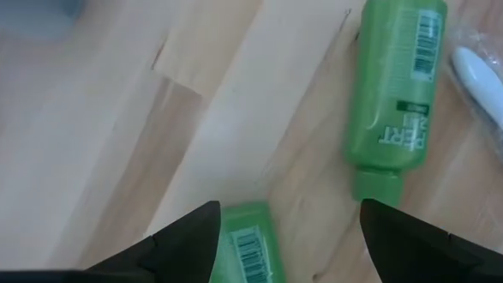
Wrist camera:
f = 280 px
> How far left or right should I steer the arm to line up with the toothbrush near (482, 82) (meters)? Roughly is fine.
0.10 m right
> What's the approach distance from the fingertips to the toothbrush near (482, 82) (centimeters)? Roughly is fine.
5 cm
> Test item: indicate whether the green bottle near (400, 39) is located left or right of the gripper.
Right
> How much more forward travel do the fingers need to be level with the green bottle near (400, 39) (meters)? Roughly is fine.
0.04 m
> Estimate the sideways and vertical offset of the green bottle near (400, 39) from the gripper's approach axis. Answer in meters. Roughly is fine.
0.05 m right / 0.06 m up
